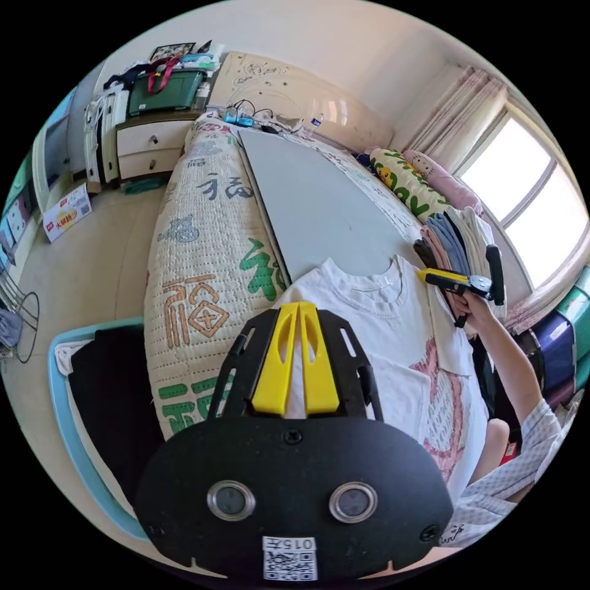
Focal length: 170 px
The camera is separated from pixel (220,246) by 250 mm.
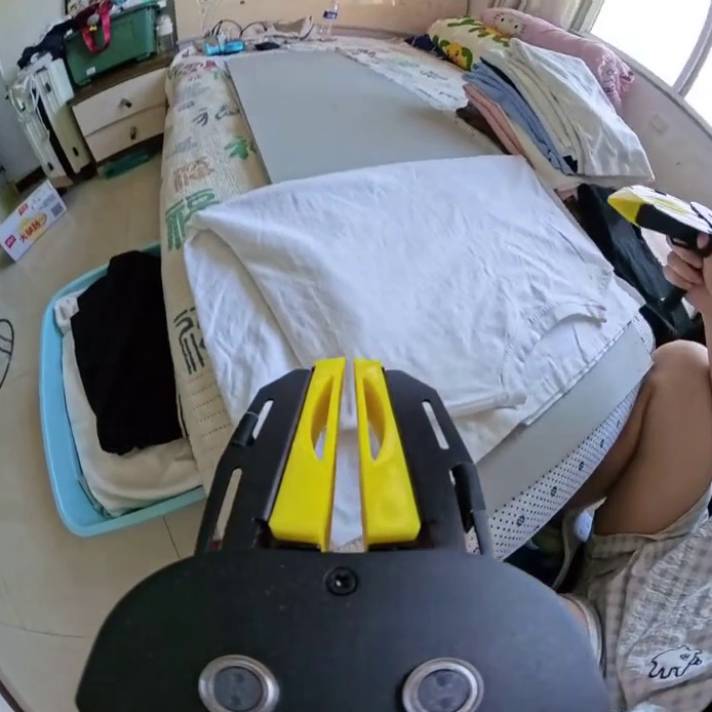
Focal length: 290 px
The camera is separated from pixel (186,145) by 487 mm.
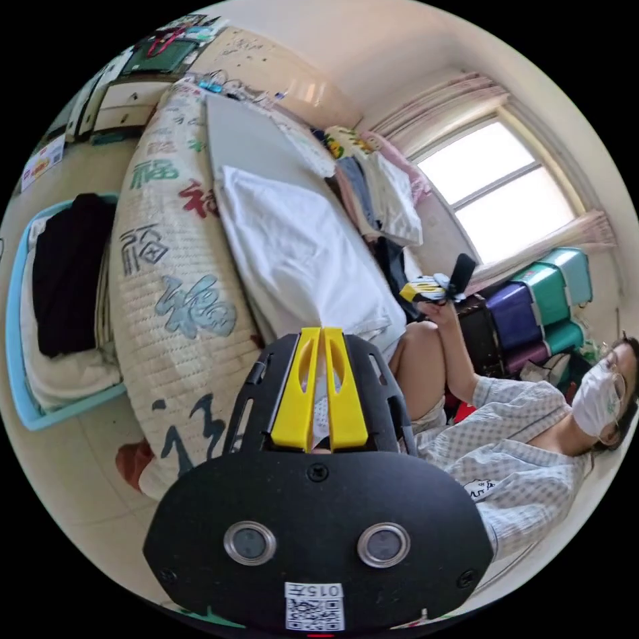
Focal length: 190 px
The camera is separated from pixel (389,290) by 765 mm.
